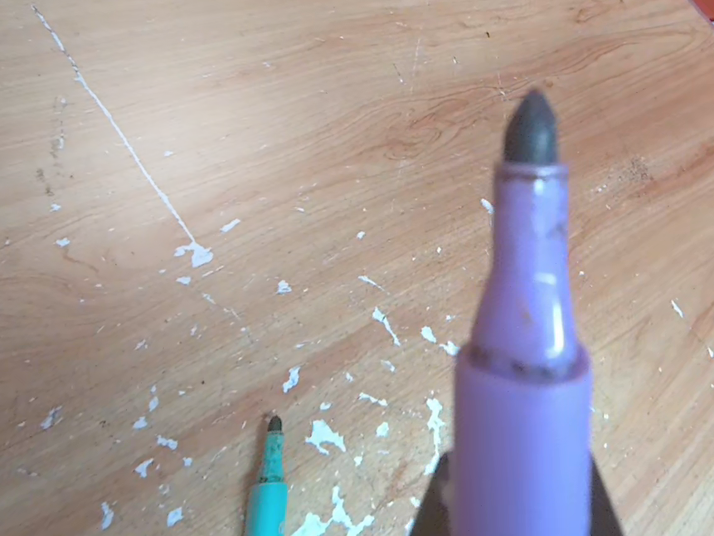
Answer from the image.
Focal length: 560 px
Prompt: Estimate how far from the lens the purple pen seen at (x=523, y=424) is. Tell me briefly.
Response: Somewhere near 56 mm.

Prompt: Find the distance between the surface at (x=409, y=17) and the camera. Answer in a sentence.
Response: The surface at (x=409, y=17) sits about 417 mm away.

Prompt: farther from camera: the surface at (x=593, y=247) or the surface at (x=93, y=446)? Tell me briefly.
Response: The surface at (x=593, y=247), by depth.

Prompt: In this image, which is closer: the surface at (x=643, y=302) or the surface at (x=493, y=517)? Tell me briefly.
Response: Looks like the surface at (x=493, y=517).

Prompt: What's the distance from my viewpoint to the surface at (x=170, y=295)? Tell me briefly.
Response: 309 mm.

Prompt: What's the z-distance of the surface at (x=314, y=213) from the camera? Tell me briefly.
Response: About 338 mm from the camera.

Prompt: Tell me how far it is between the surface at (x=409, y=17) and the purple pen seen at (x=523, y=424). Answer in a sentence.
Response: It comes to 411 mm.

